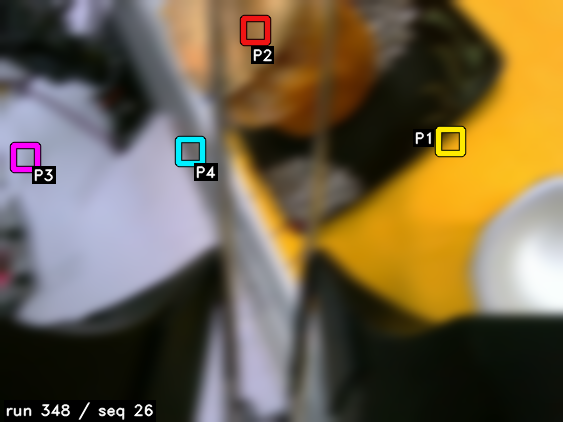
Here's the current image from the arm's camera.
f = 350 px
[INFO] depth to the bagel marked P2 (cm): 19
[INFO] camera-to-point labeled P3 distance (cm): 74
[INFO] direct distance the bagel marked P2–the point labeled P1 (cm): 15
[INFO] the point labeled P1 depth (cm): 24
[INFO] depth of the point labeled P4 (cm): 41
